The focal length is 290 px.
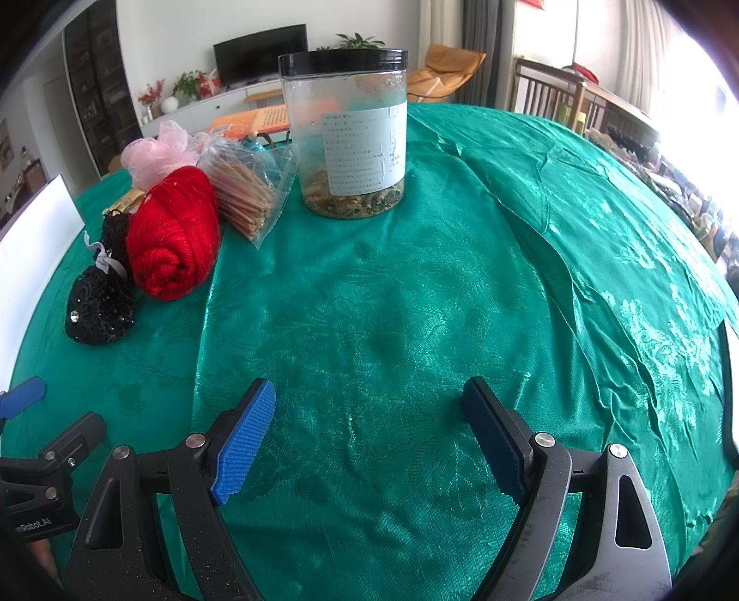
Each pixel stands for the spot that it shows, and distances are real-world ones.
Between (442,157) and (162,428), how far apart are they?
330mm

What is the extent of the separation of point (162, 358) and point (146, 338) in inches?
1.01

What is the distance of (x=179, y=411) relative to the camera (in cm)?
11.5

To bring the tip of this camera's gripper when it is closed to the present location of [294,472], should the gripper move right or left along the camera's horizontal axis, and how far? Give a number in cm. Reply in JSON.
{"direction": "left", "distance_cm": 3.0}

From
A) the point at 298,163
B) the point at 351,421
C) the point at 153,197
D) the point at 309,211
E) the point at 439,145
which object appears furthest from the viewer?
the point at 439,145

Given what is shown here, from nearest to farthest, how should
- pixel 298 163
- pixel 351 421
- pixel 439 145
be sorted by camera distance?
pixel 351 421, pixel 298 163, pixel 439 145

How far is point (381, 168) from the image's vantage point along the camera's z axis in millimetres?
177

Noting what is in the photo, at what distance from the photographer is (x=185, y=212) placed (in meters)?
0.139

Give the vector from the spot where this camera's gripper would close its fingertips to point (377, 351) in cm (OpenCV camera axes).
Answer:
(0.4, -1.5, 0.5)

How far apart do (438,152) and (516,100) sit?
2.247 m

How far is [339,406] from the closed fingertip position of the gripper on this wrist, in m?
0.018

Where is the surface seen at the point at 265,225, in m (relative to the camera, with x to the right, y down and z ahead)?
(-0.071, -0.056, 0.186)

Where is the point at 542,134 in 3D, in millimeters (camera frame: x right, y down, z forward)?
(320, -311, 375)

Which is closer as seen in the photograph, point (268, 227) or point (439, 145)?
point (268, 227)

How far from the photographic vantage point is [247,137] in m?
0.211

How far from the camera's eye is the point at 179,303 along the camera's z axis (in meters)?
0.157

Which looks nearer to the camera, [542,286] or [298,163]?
[542,286]

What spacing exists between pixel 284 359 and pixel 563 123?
2.198 metres

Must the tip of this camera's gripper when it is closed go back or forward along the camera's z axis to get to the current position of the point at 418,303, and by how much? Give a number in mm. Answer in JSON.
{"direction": "forward", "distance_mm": 21}

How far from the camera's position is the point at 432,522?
85 millimetres

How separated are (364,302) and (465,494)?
0.350ft

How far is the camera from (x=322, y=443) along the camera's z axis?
108 mm

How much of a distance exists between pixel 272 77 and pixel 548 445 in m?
3.028

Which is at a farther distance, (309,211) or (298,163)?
(309,211)

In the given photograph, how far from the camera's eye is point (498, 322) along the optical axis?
0.462 feet

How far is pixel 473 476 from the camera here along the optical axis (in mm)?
95

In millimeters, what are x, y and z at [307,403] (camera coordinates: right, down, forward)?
(-26, 43, 119)
